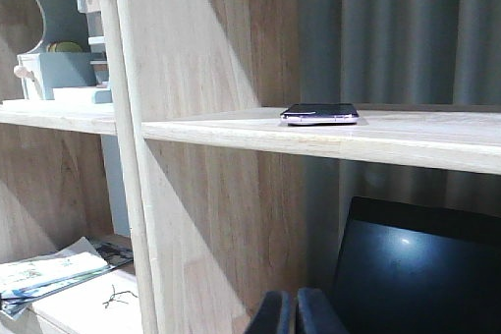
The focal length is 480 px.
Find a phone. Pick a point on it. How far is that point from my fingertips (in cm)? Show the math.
Where the fingertips would meet: at (294, 326), depth ≈ 12.0 cm
Phone: at (301, 114), depth ≈ 45.1 cm
Forward = object depth − fingertip depth = 45.1 − 12.0 = 33.1 cm
Right of the fingertips ≈ 0.7 cm
Down from the fingertips ≈ -11.6 cm
Straight-line distance = √(forward² + right² + down²) = √(33.1² + 0.7² + (-11.6)²) = 35.1 cm
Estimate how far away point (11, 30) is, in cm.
94.8
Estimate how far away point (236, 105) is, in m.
0.642
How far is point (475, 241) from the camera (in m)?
0.590
